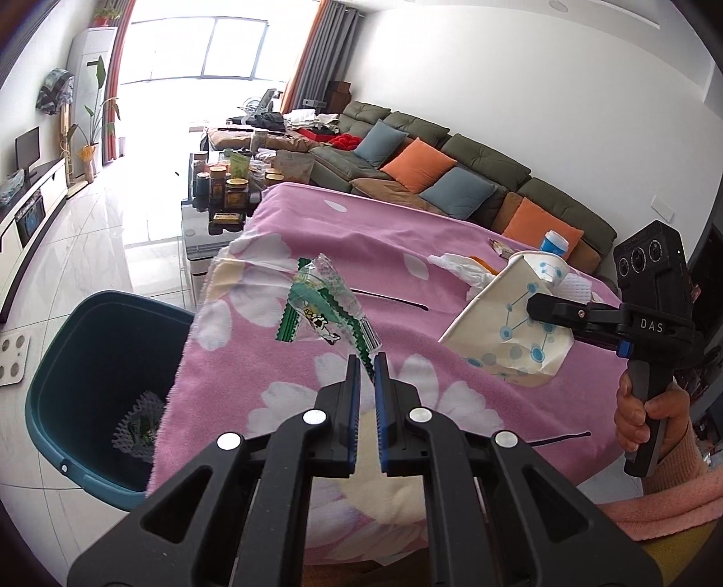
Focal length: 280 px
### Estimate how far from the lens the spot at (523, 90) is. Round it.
1.4 m

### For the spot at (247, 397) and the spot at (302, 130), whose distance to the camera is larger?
The spot at (302, 130)

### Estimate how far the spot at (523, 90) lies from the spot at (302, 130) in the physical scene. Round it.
2.0 m

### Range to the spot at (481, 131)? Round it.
1.8 m

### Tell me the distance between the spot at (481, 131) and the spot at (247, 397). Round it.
2.3 m

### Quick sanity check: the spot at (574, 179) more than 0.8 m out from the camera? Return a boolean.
True

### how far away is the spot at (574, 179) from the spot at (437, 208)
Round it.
1.0 m

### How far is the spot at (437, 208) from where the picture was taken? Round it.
1.6 m

